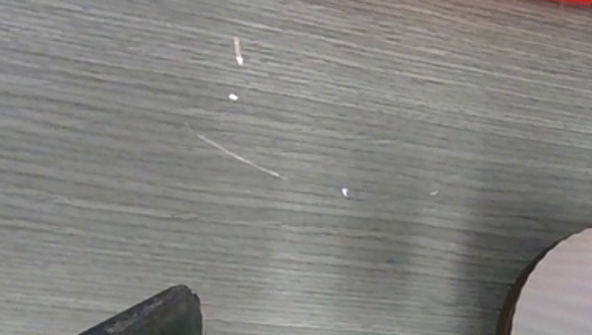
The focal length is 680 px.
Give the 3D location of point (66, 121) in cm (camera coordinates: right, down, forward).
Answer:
(-8.1, -1.6, 26.3)

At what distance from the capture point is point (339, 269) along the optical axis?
267 millimetres

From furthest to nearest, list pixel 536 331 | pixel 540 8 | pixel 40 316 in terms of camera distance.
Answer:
pixel 540 8 → pixel 40 316 → pixel 536 331

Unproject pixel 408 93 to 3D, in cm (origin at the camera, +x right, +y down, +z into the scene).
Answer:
(4.6, -3.0, 27.7)

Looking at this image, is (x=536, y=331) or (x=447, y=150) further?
(x=447, y=150)

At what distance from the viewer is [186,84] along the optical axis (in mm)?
269

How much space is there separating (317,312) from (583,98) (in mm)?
147

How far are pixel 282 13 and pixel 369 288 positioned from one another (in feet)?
0.371

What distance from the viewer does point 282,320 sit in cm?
26.4

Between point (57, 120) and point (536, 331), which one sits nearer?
point (536, 331)

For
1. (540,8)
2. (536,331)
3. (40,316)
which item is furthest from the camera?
(540,8)

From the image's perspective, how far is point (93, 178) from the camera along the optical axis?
10.33 inches

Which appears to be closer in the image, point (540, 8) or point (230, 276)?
point (230, 276)

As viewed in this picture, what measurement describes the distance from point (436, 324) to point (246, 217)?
3.44 inches

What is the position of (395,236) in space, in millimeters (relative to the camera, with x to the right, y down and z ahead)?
(41, 28, 271)

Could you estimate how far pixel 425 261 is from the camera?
10.66 inches

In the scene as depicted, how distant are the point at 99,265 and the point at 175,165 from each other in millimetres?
45

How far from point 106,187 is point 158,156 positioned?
0.85 inches

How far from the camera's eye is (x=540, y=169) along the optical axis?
27.9 cm

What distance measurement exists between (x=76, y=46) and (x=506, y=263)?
0.608ft

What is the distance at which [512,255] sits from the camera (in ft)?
0.900

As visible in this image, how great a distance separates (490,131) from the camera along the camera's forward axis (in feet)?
0.913

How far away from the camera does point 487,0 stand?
0.930 feet
